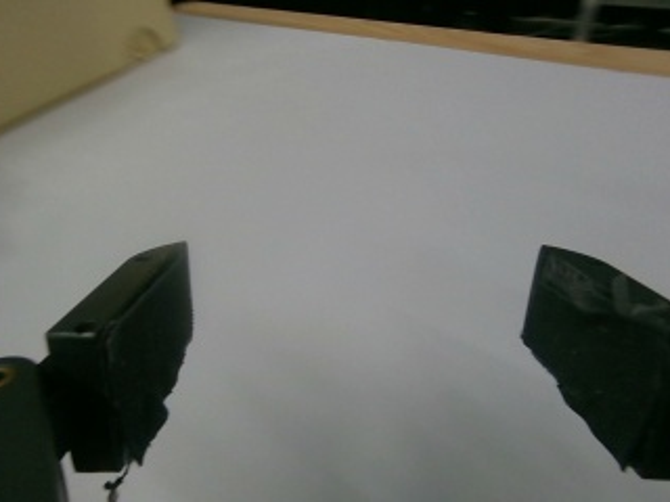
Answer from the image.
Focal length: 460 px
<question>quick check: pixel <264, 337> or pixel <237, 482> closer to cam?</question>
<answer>Pixel <237, 482></answer>
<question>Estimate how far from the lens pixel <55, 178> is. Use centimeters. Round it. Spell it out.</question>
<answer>Thirty-three centimetres</answer>
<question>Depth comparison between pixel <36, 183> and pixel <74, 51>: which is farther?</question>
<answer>Pixel <74, 51></answer>
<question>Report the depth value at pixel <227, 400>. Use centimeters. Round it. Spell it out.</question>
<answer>Nineteen centimetres</answer>
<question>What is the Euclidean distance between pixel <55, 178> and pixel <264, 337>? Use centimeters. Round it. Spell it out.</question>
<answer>Twenty-three centimetres</answer>
